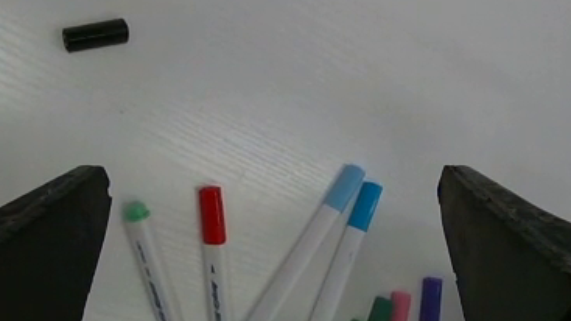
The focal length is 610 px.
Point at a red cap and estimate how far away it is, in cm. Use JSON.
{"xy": [210, 195], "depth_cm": 32.5}
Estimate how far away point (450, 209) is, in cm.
14.2
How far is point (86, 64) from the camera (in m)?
0.301
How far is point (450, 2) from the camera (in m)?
0.414
